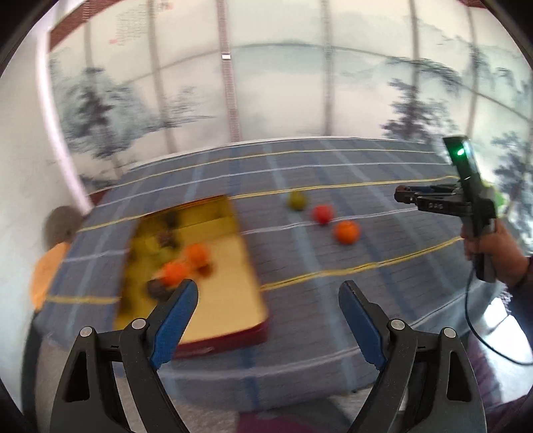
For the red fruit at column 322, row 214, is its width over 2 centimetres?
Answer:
yes
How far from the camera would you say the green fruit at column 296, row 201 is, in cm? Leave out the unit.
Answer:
36.0
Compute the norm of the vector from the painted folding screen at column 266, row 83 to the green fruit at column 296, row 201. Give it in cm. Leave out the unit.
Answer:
80.0
